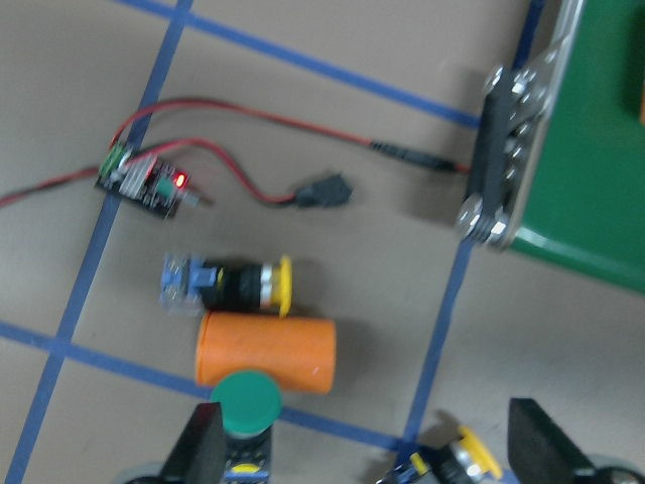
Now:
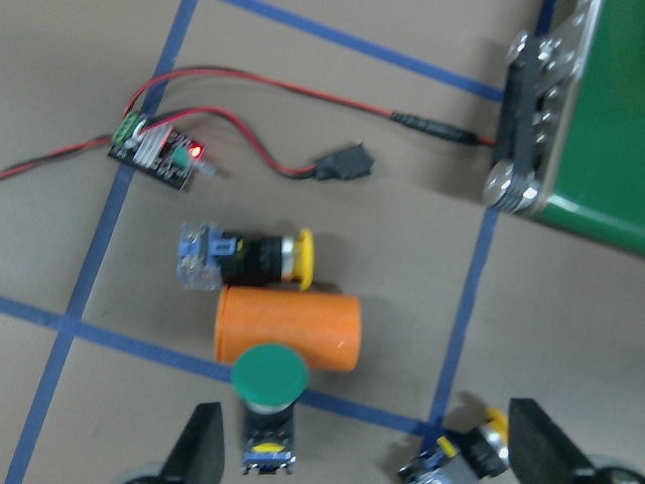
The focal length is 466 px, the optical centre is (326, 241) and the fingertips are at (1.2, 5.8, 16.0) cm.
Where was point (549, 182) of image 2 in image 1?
[516, 218]
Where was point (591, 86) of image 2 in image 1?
[559, 125]
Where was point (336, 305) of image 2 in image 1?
[312, 331]
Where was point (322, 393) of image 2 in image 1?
[300, 411]
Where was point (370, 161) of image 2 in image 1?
[348, 190]
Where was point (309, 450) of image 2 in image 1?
[288, 464]
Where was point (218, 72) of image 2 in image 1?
[201, 103]
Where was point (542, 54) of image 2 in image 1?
[517, 87]
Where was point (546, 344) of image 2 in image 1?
[519, 364]
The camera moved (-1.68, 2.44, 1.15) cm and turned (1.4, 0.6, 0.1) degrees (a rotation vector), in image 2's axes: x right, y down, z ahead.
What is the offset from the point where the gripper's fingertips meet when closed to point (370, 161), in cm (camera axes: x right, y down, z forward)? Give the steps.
Same point in image 1: (348, 190)
Lens distortion: small
With the camera's turn undone = (348, 190) rotated by (-1.4, -0.6, -0.1) degrees = (343, 201)
Shift in y = 201 - 161 = 40 px
Pixels from centre = 201 - 241 = -40 px
Depth = (focal length * move down - pixels from centre * move ahead) / shift = (466 * 2.44 - (-40) * 1.15) / 40 = (1137.04 - (-46)) / 40 = 1183.04 / 40 = 29.6 cm
Right of the camera = (x - centre x) * depth / focal length = (370 - 326) * 29.6 / 466 = 2.8 cm
Down from the camera = (y - centre y) * depth / focal length = (161 - 241) * 29.6 / 466 = -5.1 cm
From the fingertips = (right, down, depth) - fingertips = (2.8, -5.1, 29.6) - (1.2, 5.8, 16.0) = (1.6, -10.9, 13.6) cm
Between the fingers? no
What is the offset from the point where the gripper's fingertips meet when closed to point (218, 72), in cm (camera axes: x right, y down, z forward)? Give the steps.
Same point in image 1: (201, 103)
Lens distortion: small
With the camera's turn undone = (201, 103) rotated by (-1.4, -0.6, -0.1) degrees = (196, 115)
Shift in y = 115 - 72 = 43 px
Pixels from centre = 115 - 241 = -126 px
Depth = (focal length * move down - pixels from centre * move ahead) / shift = (466 * 2.44 - (-126) * 1.15) / 43 = (1137.04 - (-144.9)) / 43 = 1281.94 / 43 = 29.8 cm
Right of the camera = (x - centre x) * depth / focal length = (218 - 326) * 29.8 / 466 = -6.9 cm
Down from the camera = (y - centre y) * depth / focal length = (72 - 241) * 29.8 / 466 = -10.8 cm
From the fingertips = (right, down, depth) - fingertips = (-6.9, -10.8, 29.8) - (1.2, 5.8, 16.0) = (-8.1, -16.6, 13.8) cm
Between the fingers? no
